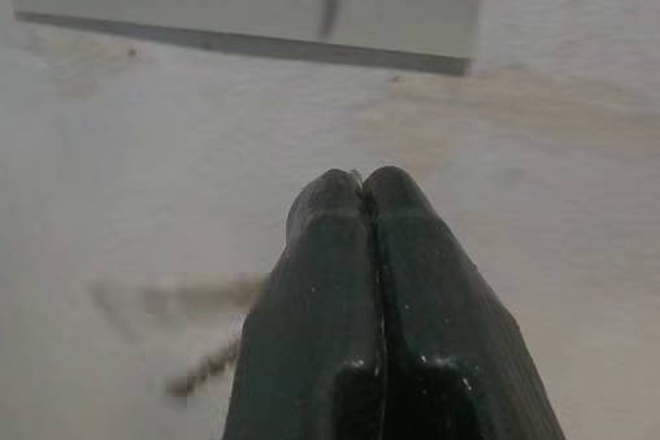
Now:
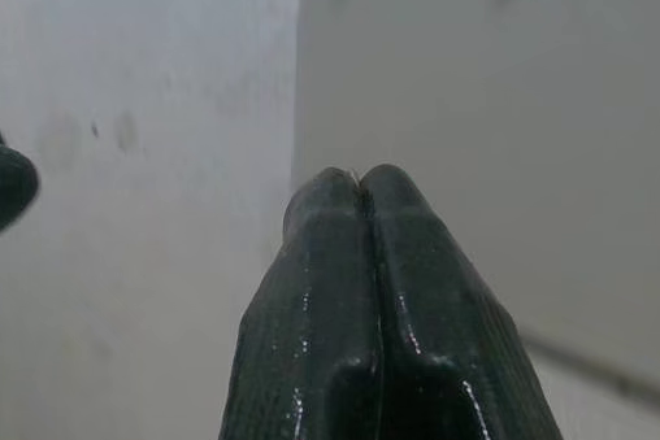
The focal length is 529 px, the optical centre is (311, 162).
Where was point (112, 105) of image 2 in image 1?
out of view
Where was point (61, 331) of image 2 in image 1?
out of view
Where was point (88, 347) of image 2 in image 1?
out of view
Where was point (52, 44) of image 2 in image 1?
out of view
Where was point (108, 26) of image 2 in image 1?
out of view
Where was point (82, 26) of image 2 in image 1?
out of view
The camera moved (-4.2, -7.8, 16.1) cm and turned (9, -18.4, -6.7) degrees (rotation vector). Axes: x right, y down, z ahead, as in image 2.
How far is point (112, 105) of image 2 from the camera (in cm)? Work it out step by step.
Match in image 1: out of view, so can't triangulate
Estimated depth ≈ 30.9 cm
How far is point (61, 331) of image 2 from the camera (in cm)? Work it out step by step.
Match in image 1: out of view, so can't triangulate
Estimated depth ≈ 43.8 cm
